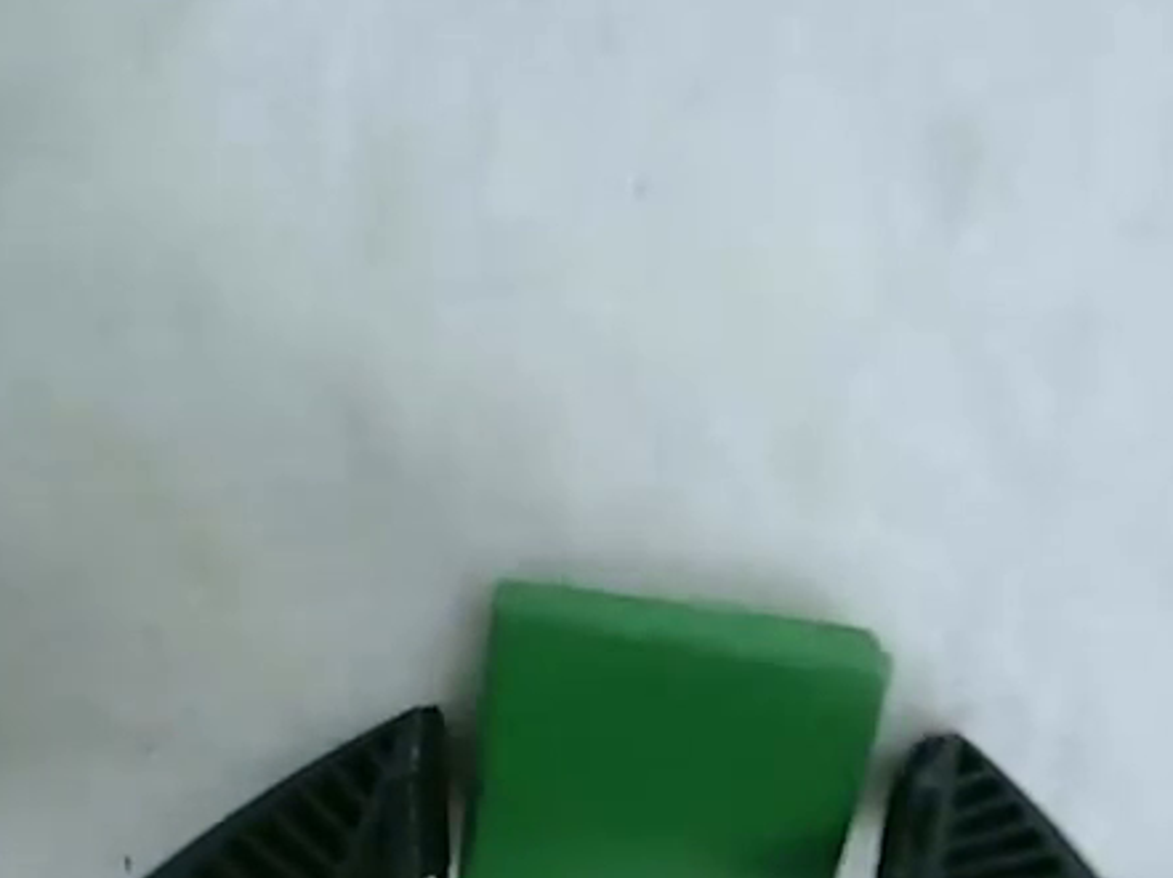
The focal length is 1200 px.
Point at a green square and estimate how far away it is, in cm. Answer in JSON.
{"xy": [668, 780], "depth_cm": 11.4}
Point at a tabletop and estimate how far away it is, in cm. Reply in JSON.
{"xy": [158, 248], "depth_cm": 10.7}
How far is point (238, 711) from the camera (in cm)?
12.3
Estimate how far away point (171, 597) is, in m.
0.120
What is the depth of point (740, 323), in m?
0.106
